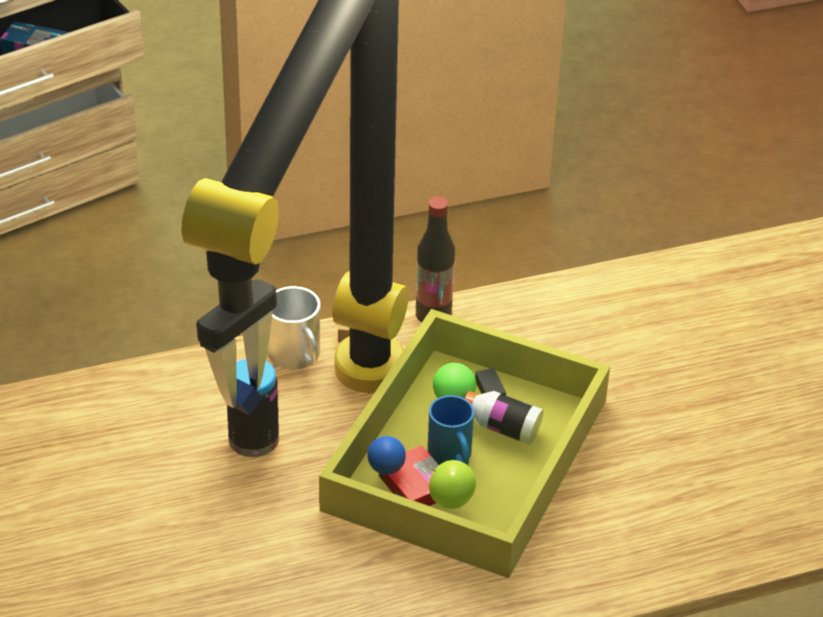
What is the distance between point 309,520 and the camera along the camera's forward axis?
2959mm

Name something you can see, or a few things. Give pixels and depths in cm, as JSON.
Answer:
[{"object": "cube", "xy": [246, 397], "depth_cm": 264.6}, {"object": "bottle", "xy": [435, 263], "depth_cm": 319.3}]

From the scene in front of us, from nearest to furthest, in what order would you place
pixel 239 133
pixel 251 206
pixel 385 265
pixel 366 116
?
pixel 251 206
pixel 366 116
pixel 385 265
pixel 239 133

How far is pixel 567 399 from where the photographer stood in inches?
124.28

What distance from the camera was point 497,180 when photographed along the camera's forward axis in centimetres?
458.7

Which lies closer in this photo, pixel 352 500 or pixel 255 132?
pixel 255 132

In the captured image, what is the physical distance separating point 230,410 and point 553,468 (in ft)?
1.59

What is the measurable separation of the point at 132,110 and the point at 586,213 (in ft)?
3.42

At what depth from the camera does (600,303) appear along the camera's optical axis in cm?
333.1

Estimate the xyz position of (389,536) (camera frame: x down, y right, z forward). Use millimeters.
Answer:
(329, -32, 2940)

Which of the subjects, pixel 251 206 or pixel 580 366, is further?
pixel 580 366

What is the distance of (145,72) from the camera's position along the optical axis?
4957 millimetres

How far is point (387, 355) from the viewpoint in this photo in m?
3.15

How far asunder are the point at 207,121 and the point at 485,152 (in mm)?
719

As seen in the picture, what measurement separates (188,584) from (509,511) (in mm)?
482

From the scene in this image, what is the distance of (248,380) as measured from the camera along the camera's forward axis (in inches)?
116.89

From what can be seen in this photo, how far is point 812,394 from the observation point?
3183mm

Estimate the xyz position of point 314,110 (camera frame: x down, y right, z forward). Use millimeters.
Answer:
(-249, -123, 2561)
